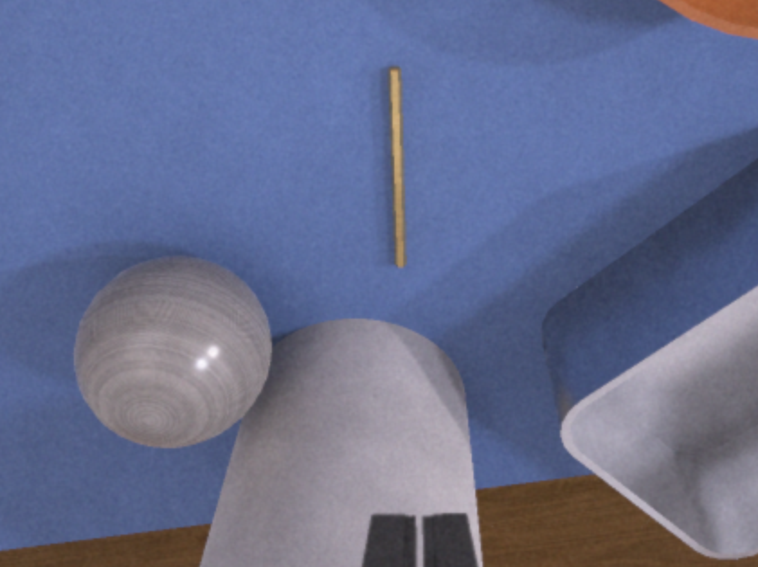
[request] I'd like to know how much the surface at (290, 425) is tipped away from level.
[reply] 89°
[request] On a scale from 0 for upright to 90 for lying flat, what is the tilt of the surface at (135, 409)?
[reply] 81°
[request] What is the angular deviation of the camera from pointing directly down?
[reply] 37°
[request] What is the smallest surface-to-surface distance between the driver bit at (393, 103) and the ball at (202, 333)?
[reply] 5 cm
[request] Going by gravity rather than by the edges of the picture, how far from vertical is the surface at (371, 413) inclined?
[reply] 1°
